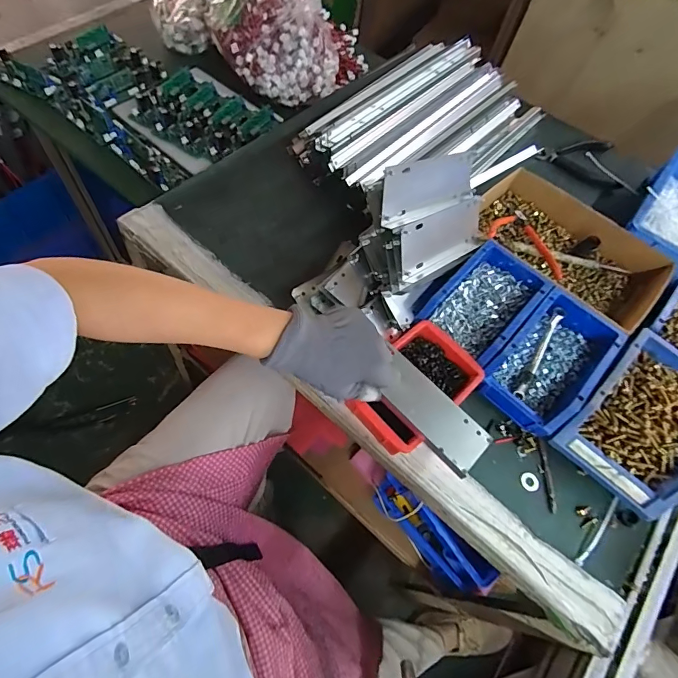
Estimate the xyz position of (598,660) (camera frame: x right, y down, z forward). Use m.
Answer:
(0.266, 0.331, 0.462)

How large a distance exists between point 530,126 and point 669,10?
0.903 m

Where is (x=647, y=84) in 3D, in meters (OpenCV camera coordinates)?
(0.974, -0.812, 1.355)

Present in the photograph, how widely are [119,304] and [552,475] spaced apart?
0.506 metres

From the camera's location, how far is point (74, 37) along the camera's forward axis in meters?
0.840

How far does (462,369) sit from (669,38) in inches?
57.81

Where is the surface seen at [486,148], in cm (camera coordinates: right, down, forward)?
(26.0, -34.1, 74.4)

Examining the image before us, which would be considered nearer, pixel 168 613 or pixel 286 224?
pixel 168 613

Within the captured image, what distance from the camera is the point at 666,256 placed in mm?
611

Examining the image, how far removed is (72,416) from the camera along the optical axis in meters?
1.168

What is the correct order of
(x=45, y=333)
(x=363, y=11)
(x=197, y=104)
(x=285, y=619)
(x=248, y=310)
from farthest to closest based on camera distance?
(x=363, y=11) > (x=197, y=104) > (x=285, y=619) > (x=248, y=310) > (x=45, y=333)

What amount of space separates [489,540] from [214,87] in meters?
0.915

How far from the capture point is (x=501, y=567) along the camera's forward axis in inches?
18.90

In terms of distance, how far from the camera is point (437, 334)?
518 mm

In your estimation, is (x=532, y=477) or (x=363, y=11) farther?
(x=363, y=11)

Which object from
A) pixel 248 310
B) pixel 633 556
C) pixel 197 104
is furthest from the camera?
pixel 197 104

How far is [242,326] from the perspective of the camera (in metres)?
0.355

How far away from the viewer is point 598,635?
17.43 inches

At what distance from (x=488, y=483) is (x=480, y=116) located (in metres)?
0.614

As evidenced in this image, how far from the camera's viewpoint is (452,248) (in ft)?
1.838

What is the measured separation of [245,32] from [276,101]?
0.138 metres

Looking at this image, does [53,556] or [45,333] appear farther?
[45,333]

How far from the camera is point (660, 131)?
1.391m
